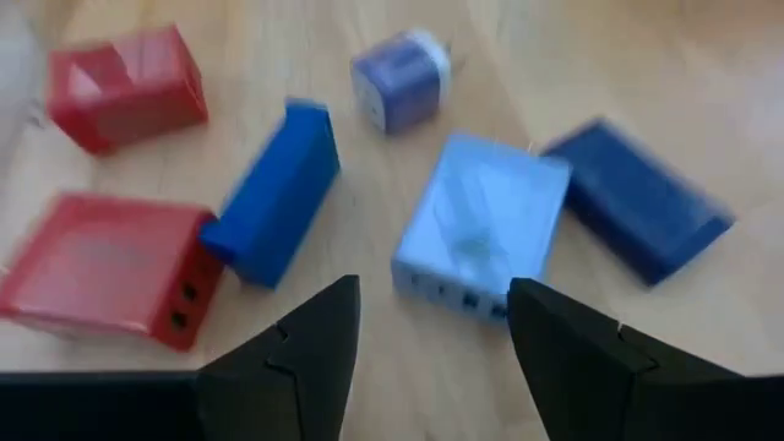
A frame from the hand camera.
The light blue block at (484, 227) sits 125 millimeters from the camera.
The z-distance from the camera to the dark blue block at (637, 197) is 140 millimeters.
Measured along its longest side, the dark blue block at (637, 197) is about 60 millimeters.
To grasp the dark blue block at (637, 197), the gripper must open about 35 millimeters.
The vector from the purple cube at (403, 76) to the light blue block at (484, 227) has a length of 73 millimeters.
